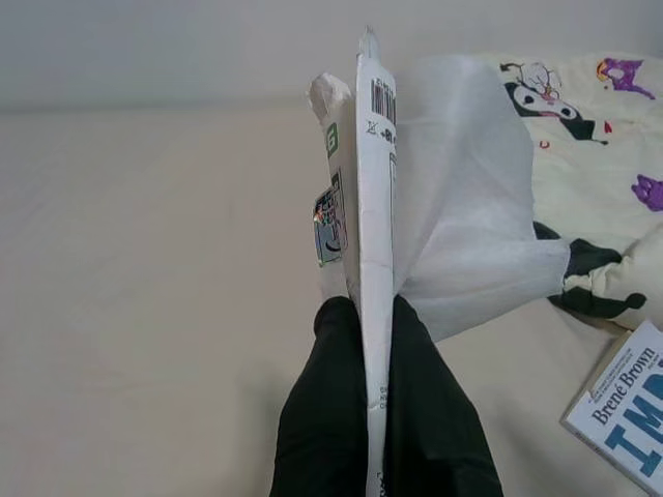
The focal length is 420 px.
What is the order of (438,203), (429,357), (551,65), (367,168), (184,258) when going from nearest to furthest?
1. (429,357)
2. (367,168)
3. (438,203)
4. (184,258)
5. (551,65)

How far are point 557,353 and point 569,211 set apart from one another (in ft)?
0.62

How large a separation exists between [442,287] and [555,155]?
604 millimetres

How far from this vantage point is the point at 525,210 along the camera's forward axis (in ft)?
0.47

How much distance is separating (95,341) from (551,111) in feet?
2.58

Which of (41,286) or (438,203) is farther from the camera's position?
(41,286)

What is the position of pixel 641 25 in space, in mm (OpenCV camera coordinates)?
(639, -463, 879)

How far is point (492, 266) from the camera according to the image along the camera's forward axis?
0.13 m

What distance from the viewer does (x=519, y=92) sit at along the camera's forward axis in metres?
0.78

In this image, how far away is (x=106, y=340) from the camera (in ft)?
1.45

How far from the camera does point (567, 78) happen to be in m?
0.83

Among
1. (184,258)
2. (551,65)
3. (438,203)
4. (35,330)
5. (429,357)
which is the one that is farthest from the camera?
(551,65)

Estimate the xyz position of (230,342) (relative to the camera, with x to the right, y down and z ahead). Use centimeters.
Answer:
(-10.9, 9.9, 44.4)

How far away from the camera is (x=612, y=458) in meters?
0.38

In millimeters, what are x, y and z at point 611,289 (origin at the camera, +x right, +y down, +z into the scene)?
(295, 45, 448)

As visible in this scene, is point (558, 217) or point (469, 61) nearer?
point (469, 61)

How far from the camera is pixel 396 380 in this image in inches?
2.67

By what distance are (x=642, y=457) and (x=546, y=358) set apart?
11.1 cm

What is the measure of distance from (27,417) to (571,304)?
564mm

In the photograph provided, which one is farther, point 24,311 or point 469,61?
point 24,311

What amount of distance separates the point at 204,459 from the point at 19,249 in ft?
1.22

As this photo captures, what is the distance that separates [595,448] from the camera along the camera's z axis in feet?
1.26

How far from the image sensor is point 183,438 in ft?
1.23
